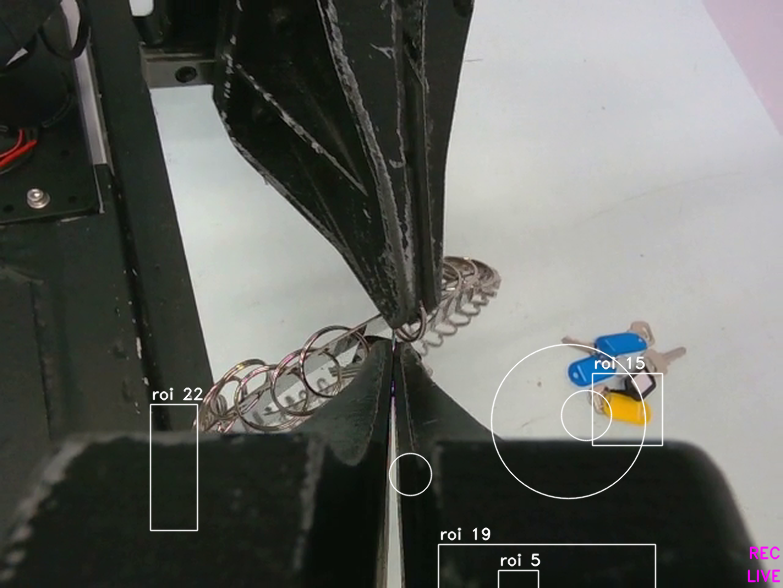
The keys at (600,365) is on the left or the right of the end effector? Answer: right
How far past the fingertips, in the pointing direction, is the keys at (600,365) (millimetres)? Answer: 133 millimeters
